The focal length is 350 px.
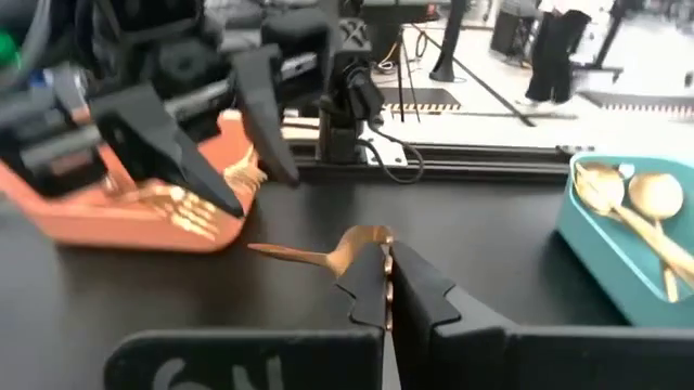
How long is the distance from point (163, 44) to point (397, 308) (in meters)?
0.19

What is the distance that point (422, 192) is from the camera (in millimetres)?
439

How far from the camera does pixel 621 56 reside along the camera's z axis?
3.91 m

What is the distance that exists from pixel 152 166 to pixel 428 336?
18.4 centimetres

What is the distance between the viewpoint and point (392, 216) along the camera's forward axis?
15.61 inches

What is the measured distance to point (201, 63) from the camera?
20.1 centimetres

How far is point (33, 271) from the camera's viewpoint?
30.0 centimetres

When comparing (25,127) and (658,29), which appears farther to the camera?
(658,29)

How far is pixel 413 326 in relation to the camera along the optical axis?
73 mm

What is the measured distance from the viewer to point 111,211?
0.955ft

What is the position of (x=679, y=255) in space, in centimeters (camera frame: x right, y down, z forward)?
(29.9, 5.3, 31.7)

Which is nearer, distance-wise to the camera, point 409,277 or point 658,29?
point 409,277

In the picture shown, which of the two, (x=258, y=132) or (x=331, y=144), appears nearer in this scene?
(x=258, y=132)

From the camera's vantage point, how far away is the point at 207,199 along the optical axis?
6.69 inches

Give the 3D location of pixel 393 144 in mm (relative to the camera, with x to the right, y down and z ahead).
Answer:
(56, -70, 475)

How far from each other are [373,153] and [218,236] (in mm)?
217

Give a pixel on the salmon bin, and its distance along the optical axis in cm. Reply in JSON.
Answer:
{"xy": [129, 221], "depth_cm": 29.5}

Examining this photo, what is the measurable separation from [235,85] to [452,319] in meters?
0.18
